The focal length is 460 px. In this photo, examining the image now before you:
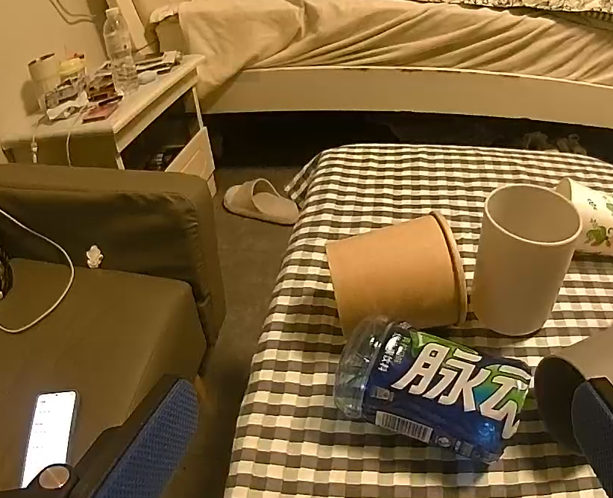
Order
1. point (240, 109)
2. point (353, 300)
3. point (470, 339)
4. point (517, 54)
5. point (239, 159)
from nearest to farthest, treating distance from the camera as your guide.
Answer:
point (353, 300) < point (470, 339) < point (517, 54) < point (240, 109) < point (239, 159)

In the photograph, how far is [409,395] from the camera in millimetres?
240

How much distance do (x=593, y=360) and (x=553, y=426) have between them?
0.202 ft

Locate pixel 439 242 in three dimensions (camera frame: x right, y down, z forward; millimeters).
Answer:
(90, -4, 302)

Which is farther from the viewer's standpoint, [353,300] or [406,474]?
[353,300]

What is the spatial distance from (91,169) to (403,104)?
0.876 m

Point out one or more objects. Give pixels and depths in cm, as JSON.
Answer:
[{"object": "bed", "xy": [438, 39], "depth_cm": 113.5}, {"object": "brown paper cup", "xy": [397, 270], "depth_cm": 30.1}, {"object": "blue-labelled plastic bottle", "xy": [438, 393], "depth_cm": 23.6}, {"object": "nightstand", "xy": [110, 121], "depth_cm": 89.0}, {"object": "white patterned cup", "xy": [606, 218], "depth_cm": 34.6}, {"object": "lit phone", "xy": [51, 434], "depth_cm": 50.9}]

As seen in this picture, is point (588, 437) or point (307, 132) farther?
point (307, 132)

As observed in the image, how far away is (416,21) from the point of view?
112.6cm

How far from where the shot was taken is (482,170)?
1.675 feet

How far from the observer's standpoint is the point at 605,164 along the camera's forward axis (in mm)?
509

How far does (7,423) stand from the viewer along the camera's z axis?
0.524 meters

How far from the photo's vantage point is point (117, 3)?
1157mm

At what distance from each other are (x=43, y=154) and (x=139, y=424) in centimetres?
104.9

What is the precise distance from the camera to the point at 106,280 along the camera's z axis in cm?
74.3

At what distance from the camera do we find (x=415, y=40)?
1.160 m

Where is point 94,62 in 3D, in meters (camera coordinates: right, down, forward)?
(-0.693, -0.578, 1.262)

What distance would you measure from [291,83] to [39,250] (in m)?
0.838
